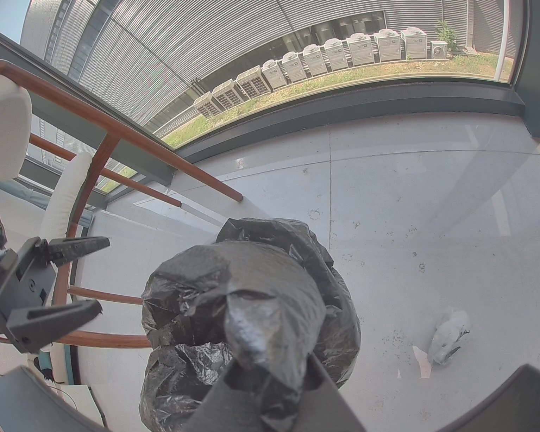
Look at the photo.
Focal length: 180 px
Which is at less depth: the spot at pixel (330, 188) or the spot at pixel (123, 228)? Answer in JSON.
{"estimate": "spot at pixel (330, 188)"}
Which is at less depth: the spot at pixel (427, 162) or the spot at pixel (120, 288)? Answer in JSON.
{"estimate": "spot at pixel (427, 162)"}
Which is at less depth: the spot at pixel (364, 333) or the spot at pixel (273, 106)? Answer in JSON.
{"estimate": "spot at pixel (364, 333)"}
Say whether the spot at pixel (394, 114) is located less than 30 centimetres from the camera that shot this. Answer in JSON.
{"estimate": false}
